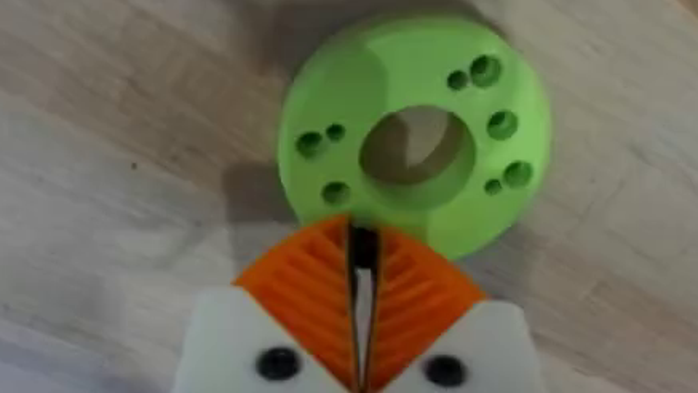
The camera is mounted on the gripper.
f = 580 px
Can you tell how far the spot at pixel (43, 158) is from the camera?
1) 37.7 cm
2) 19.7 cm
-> 2) 19.7 cm
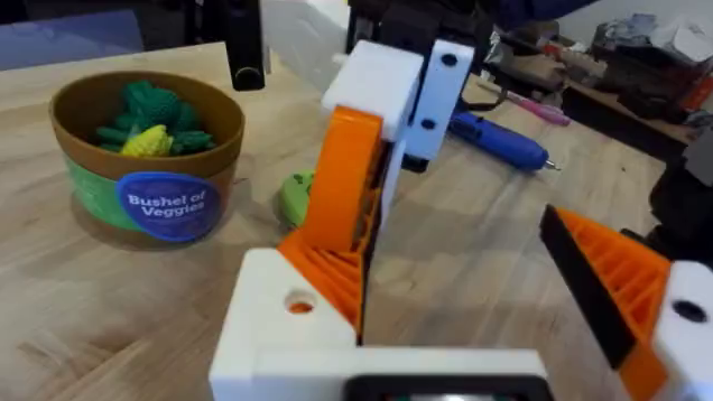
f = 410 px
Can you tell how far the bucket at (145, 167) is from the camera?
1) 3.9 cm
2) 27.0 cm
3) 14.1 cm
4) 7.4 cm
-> 2) 27.0 cm
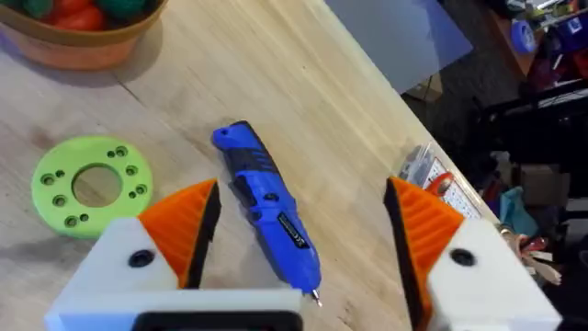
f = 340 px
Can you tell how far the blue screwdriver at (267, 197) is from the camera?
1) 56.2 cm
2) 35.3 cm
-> 2) 35.3 cm
